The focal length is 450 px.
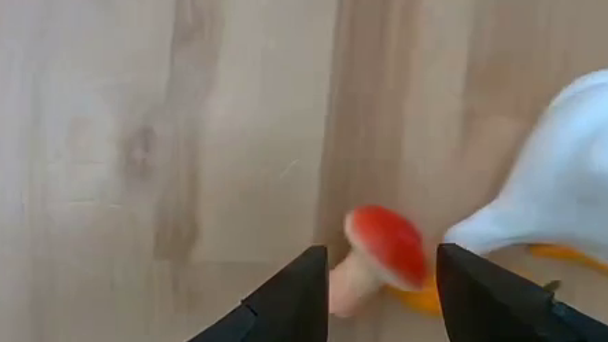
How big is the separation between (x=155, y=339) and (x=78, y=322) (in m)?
0.02

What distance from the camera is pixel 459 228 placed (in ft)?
0.46

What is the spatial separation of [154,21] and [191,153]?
1.52 inches

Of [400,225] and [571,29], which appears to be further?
[571,29]

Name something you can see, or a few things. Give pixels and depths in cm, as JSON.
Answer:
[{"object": "red-capped mushroom", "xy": [379, 253], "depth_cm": 11.9}]

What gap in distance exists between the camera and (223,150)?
5.36 inches

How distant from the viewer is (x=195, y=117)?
135mm

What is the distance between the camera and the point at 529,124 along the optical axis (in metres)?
0.16

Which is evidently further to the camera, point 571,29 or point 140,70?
point 571,29

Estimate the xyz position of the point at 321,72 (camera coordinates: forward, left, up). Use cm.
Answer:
(14.2, -0.6, 3.1)

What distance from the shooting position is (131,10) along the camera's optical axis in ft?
0.43

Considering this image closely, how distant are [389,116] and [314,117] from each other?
25mm

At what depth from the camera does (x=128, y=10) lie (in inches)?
5.15

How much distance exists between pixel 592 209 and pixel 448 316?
2.20 inches

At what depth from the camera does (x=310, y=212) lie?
14.2cm

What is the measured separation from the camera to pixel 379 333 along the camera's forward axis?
0.482 feet

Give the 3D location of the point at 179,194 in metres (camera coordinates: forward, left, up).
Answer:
(0.134, 0.036, -0.007)
